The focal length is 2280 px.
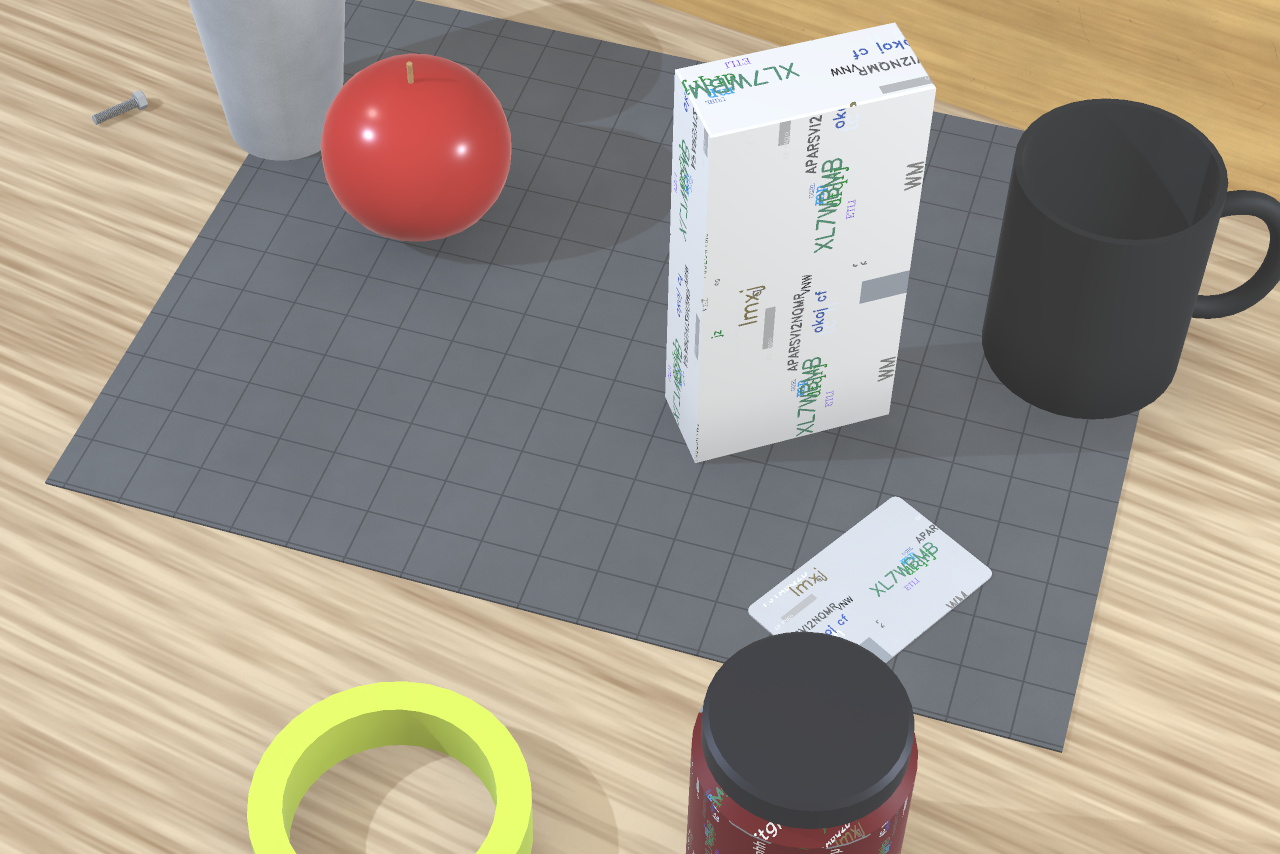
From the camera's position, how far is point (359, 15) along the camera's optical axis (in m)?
1.121

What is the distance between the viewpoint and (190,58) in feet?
3.611

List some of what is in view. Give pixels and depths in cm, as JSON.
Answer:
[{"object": "bolt", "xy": [122, 107], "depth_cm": 107.0}, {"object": "mug", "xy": [1102, 293], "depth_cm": 90.0}]

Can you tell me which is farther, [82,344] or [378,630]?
[82,344]

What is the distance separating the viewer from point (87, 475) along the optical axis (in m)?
0.932

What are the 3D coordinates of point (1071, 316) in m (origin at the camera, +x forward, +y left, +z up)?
(0.915, -0.173, 0.044)

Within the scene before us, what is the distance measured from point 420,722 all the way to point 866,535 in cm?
19.9

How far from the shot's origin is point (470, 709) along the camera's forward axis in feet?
2.736

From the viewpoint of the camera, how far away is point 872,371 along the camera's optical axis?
36.67 inches

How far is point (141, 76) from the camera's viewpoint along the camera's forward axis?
1.092 metres

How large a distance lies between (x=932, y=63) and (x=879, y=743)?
806 millimetres

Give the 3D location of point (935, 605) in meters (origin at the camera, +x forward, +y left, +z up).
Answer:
(0.894, -0.116, -0.070)

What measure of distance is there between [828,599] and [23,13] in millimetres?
516

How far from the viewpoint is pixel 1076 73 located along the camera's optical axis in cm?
140.7

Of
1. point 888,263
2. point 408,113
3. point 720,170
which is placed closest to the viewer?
point 720,170

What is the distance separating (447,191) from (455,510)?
0.471ft

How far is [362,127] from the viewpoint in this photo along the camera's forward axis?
0.968 metres

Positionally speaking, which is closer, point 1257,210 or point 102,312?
point 1257,210
